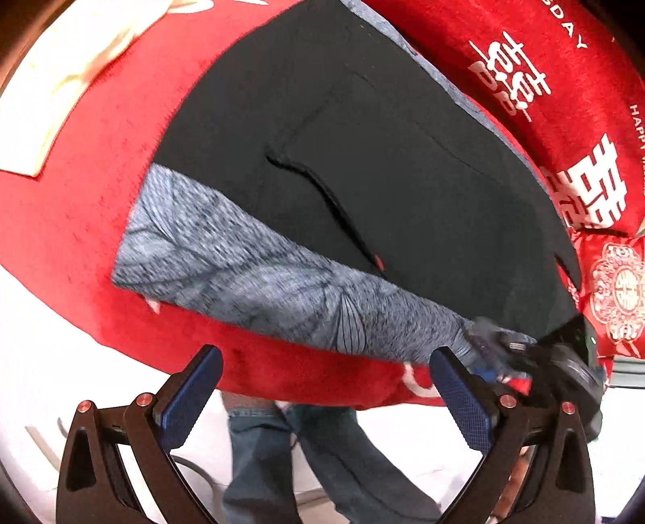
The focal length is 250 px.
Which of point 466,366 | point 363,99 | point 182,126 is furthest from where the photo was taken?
point 466,366

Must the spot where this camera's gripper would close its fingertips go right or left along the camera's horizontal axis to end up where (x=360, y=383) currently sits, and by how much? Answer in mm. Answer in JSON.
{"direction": "right", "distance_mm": 28}

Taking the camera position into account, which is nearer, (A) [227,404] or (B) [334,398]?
(B) [334,398]

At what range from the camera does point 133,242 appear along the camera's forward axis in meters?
0.084

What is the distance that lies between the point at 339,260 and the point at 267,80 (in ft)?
0.358

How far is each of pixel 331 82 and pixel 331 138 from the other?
49 millimetres

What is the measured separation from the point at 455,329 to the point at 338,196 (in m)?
0.127

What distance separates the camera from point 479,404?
0.062m

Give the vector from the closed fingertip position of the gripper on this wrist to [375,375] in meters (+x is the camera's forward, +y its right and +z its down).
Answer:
(0.052, 0.041, 0.045)

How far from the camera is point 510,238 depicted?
0.688ft

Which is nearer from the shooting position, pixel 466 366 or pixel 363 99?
pixel 363 99

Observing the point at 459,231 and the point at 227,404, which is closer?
the point at 459,231

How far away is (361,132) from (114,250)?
15.5 centimetres

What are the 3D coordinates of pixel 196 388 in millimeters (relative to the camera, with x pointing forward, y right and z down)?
(80, -49, 44)

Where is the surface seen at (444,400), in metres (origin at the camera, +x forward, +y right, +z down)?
(0.088, 0.051, 0.054)

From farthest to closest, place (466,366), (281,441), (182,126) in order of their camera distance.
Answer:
(281,441) → (466,366) → (182,126)

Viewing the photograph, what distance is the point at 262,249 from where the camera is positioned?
0.104m

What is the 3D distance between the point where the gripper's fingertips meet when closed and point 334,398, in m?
0.078

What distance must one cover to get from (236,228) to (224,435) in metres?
0.627

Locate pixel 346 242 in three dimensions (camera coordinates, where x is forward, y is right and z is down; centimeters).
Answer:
(12.3, 1.1, -1.6)

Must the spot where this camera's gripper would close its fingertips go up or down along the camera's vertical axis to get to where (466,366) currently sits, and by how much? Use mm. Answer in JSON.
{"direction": "down", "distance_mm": 38}

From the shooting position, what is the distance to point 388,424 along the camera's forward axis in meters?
0.689

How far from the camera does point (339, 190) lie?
0.397ft

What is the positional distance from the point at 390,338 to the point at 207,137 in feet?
0.460

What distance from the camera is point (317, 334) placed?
0.116 metres

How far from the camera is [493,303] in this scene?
0.186 m

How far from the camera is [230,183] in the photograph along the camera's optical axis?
0.097m
